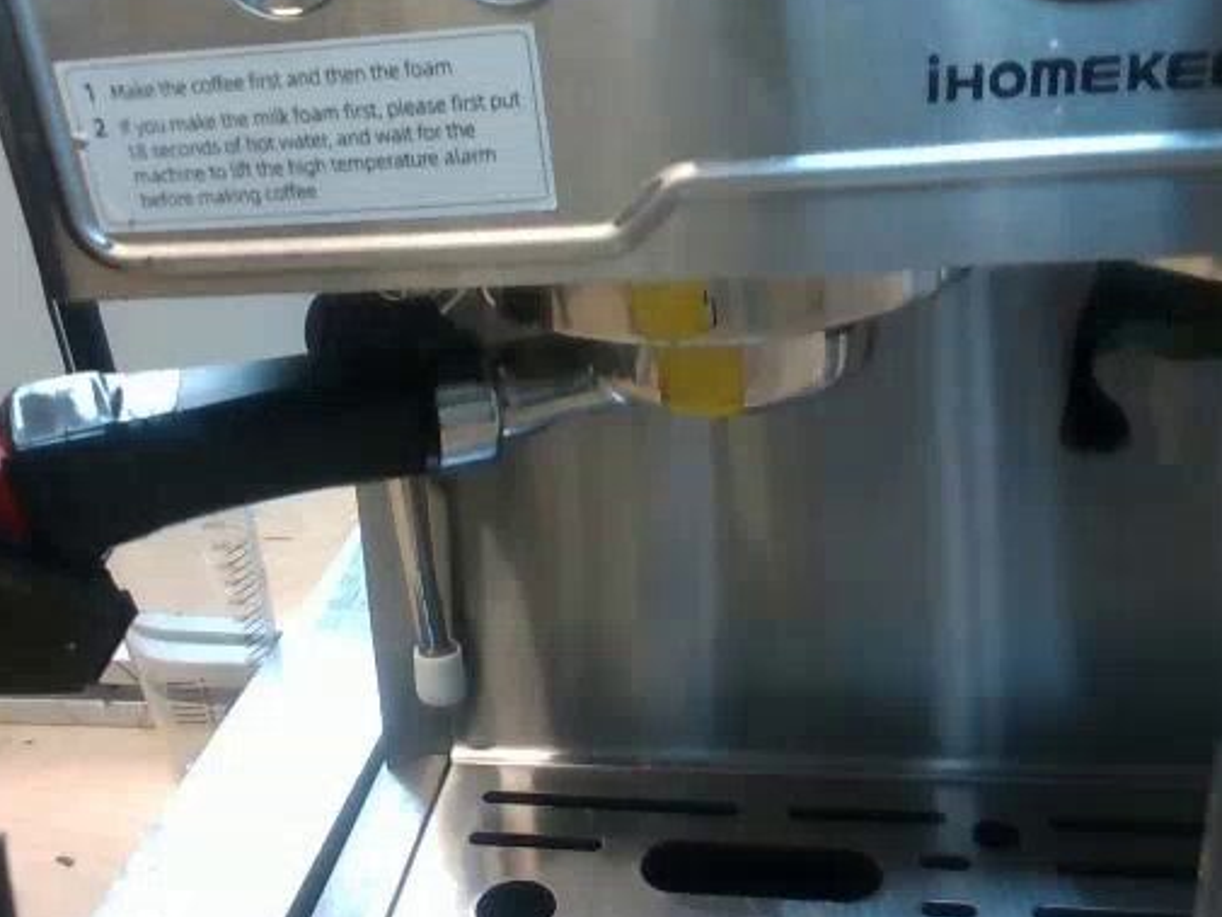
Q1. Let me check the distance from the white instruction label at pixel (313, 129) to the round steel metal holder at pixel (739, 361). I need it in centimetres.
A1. around 8.8 cm

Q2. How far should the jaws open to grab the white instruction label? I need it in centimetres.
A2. around 2.5 cm

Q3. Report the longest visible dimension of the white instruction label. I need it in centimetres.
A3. around 7.3 cm

